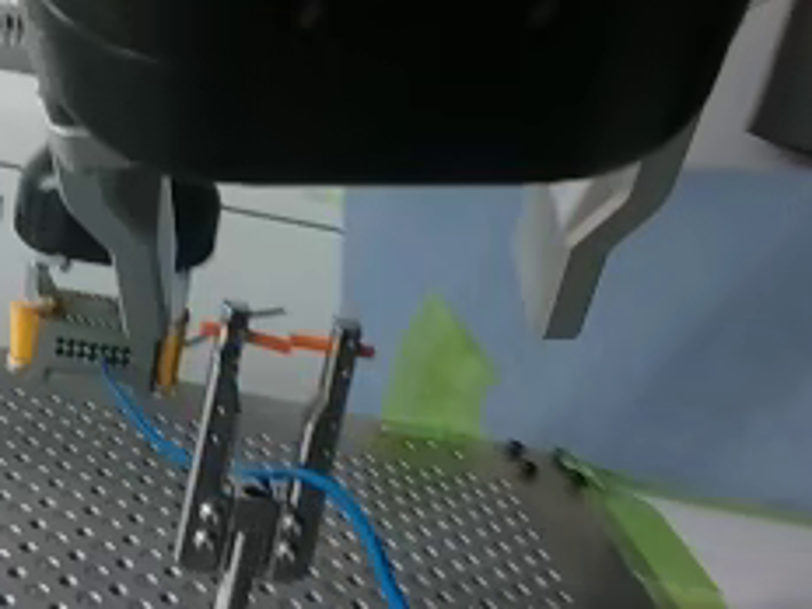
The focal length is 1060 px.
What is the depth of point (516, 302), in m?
0.96
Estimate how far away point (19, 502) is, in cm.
47.1
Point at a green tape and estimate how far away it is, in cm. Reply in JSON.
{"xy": [442, 376], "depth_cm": 68.3}
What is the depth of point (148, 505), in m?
0.49
